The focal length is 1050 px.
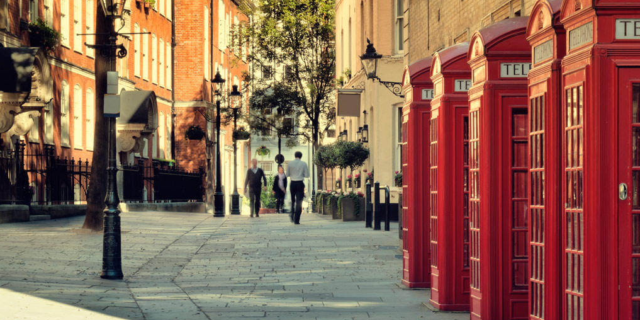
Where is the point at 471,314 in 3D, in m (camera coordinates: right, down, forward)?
(1.31, 1.34, 9.14)

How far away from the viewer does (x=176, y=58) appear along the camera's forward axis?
2454 inches

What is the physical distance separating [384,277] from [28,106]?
2022cm

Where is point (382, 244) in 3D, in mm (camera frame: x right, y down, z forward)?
(1175, 1584, 19853)

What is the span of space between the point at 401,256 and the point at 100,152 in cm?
810

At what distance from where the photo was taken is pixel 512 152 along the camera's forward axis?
27.8 feet

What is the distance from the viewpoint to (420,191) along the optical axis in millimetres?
12205

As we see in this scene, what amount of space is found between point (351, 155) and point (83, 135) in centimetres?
1426

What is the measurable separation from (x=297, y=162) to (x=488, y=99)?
19824mm

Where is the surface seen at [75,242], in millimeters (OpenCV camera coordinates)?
(-4500, 1525, 19403)

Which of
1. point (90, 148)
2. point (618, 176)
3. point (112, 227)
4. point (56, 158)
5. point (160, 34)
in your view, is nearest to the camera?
point (618, 176)

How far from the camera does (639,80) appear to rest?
5.97 meters

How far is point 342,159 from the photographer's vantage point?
107 ft

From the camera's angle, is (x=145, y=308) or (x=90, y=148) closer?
(x=145, y=308)

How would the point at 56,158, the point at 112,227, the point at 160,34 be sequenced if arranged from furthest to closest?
the point at 160,34 > the point at 56,158 > the point at 112,227

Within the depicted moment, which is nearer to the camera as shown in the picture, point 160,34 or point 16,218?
point 16,218

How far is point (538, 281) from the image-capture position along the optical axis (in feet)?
23.3

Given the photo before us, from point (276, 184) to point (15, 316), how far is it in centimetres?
2606

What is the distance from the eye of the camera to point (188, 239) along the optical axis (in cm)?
2280

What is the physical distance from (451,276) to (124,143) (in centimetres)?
2994

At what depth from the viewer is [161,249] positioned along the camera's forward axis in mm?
19602

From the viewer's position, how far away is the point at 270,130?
176 ft

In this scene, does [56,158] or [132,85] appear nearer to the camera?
[56,158]
